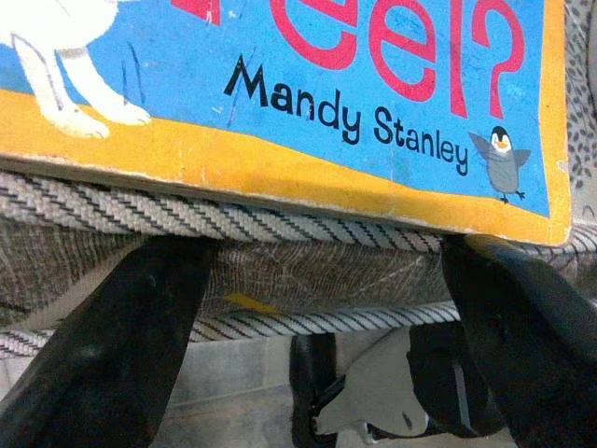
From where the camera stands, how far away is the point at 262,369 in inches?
21.67

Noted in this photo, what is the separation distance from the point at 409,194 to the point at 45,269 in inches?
3.31

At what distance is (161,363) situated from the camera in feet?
0.231

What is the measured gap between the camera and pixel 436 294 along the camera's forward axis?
130mm

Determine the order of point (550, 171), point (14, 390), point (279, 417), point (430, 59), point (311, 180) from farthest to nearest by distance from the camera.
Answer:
1. point (279, 417)
2. point (550, 171)
3. point (430, 59)
4. point (311, 180)
5. point (14, 390)

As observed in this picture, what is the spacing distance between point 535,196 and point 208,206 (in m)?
0.100

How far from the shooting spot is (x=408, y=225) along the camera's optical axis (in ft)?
0.297

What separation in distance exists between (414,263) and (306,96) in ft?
0.199

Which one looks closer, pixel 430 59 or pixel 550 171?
pixel 430 59

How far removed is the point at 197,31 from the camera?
0.069 m

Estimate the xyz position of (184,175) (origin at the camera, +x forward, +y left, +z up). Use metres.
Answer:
(0.065, 0.021, 0.009)

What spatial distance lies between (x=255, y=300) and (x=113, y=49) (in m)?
0.078

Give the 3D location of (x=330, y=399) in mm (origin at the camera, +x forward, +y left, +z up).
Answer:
(539, -40, -249)

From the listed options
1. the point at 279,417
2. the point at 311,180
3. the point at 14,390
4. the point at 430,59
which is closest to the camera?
the point at 14,390

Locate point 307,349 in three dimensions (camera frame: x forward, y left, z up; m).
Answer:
(0.559, -0.006, -0.185)

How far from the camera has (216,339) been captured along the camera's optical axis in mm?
122

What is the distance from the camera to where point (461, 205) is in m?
0.097

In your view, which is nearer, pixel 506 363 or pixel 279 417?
pixel 506 363

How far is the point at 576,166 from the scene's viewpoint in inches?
5.91

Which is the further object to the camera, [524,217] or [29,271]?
[524,217]

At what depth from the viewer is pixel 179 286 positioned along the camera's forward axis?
0.075 metres

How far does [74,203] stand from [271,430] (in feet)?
1.881

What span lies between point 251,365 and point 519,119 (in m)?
0.509
